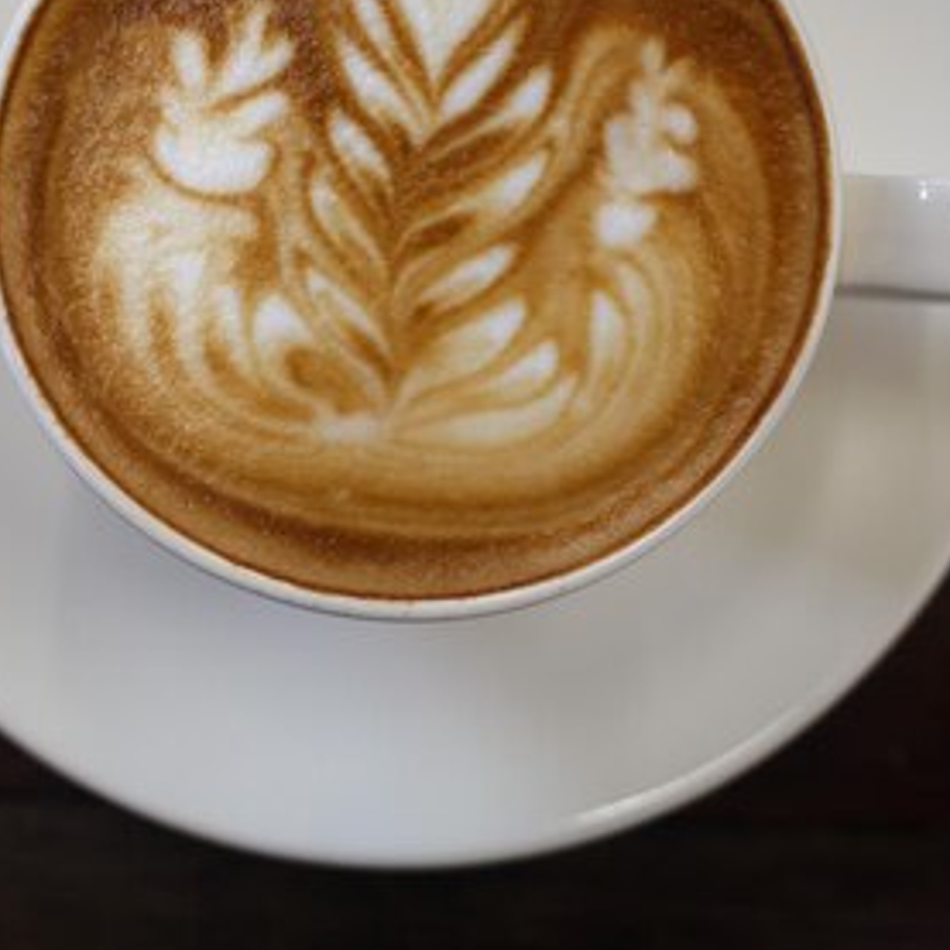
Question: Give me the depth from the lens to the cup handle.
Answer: About 267 mm.

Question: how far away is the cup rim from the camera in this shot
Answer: About 265 mm.

